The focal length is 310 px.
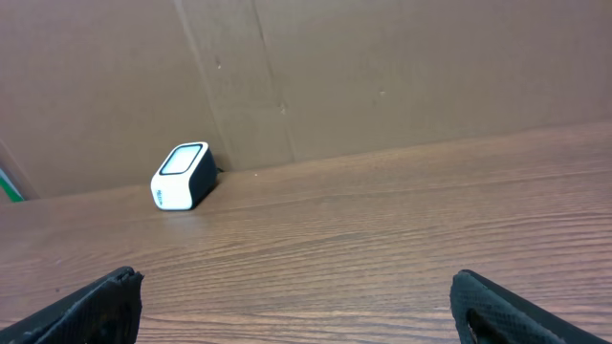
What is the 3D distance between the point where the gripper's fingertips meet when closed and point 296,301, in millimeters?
251

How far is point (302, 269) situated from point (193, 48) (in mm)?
466

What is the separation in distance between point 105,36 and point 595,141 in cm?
87.7

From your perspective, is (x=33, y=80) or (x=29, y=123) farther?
(x=29, y=123)

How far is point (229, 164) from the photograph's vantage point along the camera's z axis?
69.4 centimetres

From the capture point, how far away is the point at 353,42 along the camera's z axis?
0.53m

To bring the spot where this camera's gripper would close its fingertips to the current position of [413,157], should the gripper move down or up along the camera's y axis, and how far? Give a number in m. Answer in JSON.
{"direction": "up", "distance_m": 0.059}

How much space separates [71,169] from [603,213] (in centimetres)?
103.8

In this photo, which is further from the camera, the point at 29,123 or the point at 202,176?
the point at 29,123

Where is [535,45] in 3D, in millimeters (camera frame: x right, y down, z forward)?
(368, -199, 486)

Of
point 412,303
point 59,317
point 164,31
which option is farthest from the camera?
point 164,31

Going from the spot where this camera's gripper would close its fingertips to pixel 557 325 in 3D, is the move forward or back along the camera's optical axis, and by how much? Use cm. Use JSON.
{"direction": "back", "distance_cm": 3.3}

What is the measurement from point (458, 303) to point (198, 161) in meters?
0.54

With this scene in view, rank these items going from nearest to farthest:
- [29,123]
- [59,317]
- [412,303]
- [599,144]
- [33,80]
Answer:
[59,317] → [412,303] → [599,144] → [33,80] → [29,123]

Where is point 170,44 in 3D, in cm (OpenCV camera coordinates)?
(-25.5, -24.3, 59.4)

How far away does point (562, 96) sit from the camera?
0.51m

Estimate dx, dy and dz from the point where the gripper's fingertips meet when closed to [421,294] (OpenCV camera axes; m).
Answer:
(0.114, 0.085, 0.202)

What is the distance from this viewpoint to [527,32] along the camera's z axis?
1.577ft

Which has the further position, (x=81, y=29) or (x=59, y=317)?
(x=81, y=29)

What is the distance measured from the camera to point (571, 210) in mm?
350

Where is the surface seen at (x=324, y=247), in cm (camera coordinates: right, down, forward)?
(2.7, 9.7, 39.1)

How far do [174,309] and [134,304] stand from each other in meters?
0.30

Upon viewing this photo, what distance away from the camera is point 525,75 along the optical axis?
19.99 inches

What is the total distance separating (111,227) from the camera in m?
0.58

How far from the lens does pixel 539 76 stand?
505 millimetres

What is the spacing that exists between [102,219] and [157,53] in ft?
1.15

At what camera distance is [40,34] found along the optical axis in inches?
25.07
